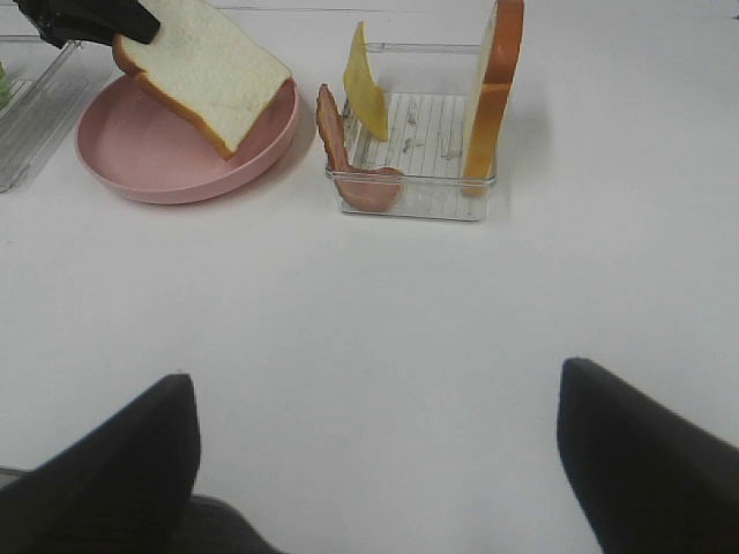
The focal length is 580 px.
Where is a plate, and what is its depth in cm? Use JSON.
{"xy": [142, 150], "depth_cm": 54.5}
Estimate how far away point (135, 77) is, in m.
0.47
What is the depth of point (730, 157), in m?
0.50
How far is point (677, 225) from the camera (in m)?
0.46
